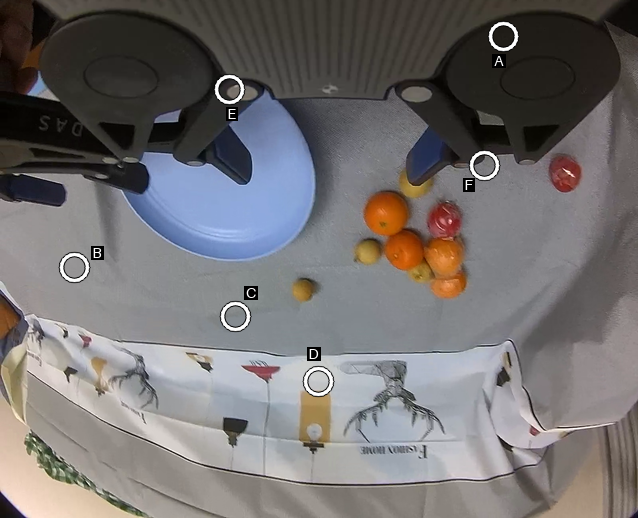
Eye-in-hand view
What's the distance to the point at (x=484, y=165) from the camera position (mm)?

219 millimeters

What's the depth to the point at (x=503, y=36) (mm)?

37 millimeters

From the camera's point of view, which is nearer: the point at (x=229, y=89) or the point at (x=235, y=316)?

the point at (x=229, y=89)

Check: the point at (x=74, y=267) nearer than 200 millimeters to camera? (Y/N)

N

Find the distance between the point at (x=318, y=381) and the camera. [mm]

544 millimeters

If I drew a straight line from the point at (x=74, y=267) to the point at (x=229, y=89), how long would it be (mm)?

571 millimeters

